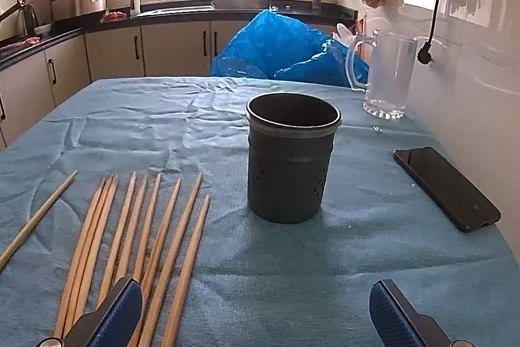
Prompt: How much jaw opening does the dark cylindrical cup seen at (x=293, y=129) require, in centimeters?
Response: 6.9 cm.

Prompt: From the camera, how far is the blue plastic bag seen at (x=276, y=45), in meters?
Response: 0.834 m.

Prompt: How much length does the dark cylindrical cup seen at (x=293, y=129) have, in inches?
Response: 4.9 in.

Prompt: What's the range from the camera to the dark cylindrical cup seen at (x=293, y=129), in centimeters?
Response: 23.3 cm.

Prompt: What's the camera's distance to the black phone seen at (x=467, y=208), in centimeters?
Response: 30.5 cm.

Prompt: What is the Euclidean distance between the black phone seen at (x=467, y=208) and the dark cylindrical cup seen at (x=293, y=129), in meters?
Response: 0.237 m.

